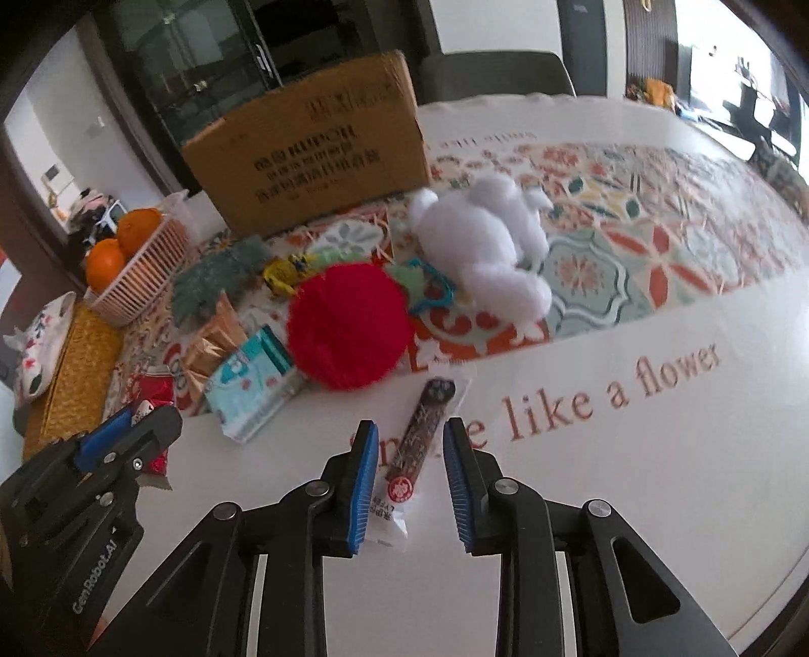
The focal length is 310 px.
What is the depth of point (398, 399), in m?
0.189
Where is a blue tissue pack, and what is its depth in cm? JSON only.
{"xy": [253, 384], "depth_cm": 18.4}
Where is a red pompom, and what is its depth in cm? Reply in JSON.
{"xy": [349, 326], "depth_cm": 16.5}
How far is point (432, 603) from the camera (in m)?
0.122
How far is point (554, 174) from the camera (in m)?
0.284
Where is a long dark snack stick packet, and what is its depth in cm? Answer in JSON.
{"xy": [422, 435], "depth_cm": 16.8}
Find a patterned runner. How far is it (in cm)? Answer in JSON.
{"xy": [658, 243], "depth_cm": 20.7}
